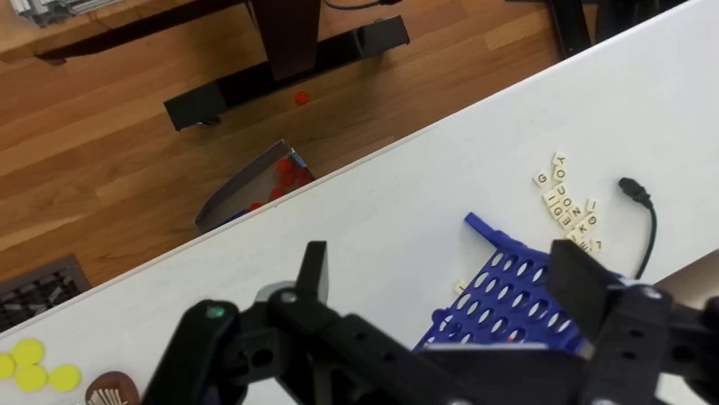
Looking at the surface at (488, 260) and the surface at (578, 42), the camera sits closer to the surface at (488, 260).
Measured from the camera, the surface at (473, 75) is 1208 mm away.
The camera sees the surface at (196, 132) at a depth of 1126 mm.
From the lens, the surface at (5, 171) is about 1092 mm away.
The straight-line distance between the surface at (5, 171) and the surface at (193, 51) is 587 mm.
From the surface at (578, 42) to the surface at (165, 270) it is 1273 mm.
